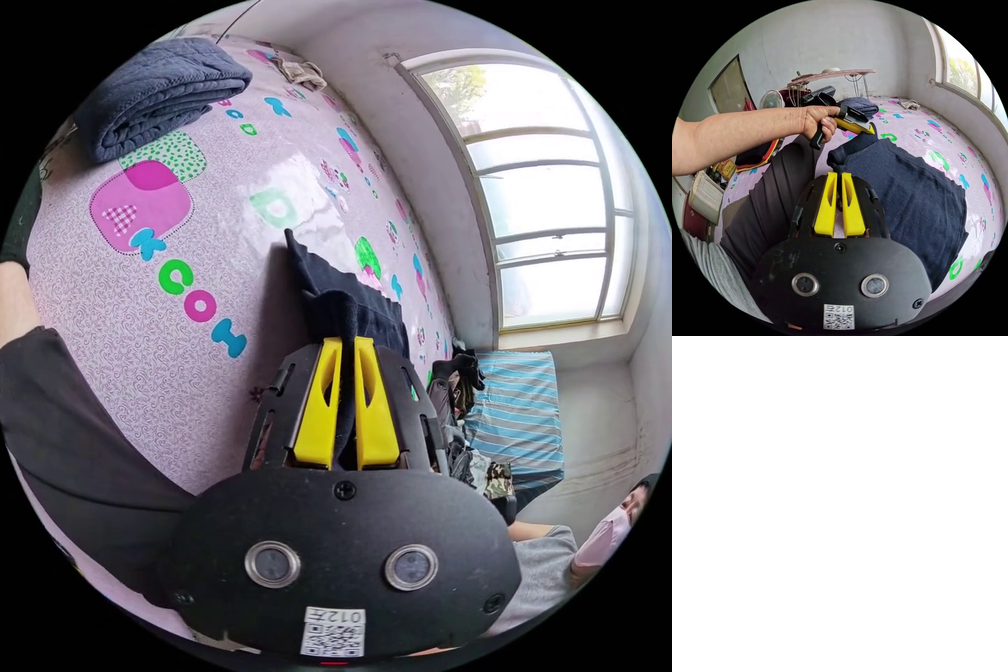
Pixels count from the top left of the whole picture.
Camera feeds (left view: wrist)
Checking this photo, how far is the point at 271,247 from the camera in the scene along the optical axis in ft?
0.886

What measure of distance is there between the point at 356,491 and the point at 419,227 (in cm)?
143.4

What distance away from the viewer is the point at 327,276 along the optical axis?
0.344 meters

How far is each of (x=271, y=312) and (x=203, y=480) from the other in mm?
234

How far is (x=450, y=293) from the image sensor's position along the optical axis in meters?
1.399

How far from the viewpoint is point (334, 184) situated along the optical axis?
16.64 inches

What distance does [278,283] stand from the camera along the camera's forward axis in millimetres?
278

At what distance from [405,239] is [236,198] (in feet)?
2.560

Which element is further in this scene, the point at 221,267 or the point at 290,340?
the point at 290,340

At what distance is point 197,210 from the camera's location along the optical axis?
7.11 inches

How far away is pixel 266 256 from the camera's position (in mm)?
263

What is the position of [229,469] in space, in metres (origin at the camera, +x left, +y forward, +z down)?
(0.134, 0.187, 0.158)

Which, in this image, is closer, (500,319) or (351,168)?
(351,168)

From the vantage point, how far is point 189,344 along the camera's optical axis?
0.578ft

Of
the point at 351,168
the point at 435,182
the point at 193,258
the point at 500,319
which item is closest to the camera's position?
the point at 193,258

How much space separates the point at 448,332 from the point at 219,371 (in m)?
1.541

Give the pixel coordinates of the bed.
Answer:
(140, 294)

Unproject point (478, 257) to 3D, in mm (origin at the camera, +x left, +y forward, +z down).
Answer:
(-954, 1084, -572)
